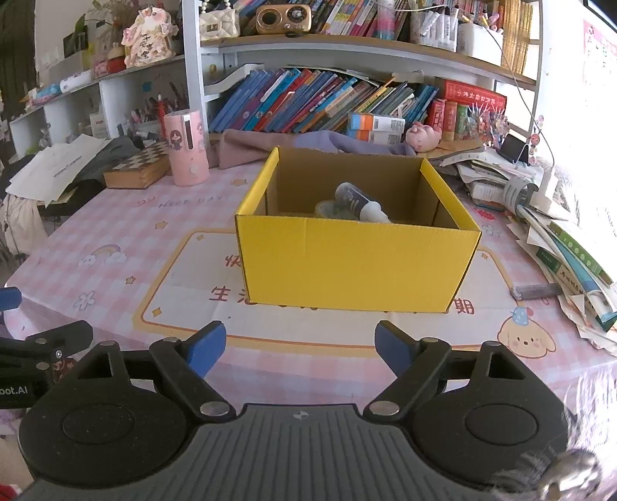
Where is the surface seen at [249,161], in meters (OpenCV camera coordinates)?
(-0.123, -0.236, 0.681)

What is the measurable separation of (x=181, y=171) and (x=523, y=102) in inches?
38.14

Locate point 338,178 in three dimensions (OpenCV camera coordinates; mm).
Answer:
(62, -124, 443)

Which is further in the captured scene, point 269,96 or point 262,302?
point 269,96

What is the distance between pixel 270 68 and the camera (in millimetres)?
819

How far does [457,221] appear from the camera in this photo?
28.8cm

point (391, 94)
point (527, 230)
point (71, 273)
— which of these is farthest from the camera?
point (391, 94)

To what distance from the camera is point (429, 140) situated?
637 millimetres

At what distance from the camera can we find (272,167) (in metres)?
0.394

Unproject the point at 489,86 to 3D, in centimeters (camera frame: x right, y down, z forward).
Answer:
(68.3, -61.2, 72.7)

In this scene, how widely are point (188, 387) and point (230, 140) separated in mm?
709

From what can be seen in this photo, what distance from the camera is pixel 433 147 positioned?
65.6cm

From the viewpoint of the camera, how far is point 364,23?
55.2 cm

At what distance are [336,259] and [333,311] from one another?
0.075 meters

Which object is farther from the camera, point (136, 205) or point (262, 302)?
point (136, 205)

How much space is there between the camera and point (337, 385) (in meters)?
0.253

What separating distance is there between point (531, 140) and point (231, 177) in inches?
32.05

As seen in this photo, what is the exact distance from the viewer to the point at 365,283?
0.293 metres

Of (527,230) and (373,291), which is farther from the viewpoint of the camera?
(527,230)

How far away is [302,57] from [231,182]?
0.550m

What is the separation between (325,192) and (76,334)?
15.93 inches

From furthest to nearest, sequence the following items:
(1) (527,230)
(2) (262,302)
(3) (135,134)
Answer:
1. (3) (135,134)
2. (1) (527,230)
3. (2) (262,302)

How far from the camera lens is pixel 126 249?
16.27 inches
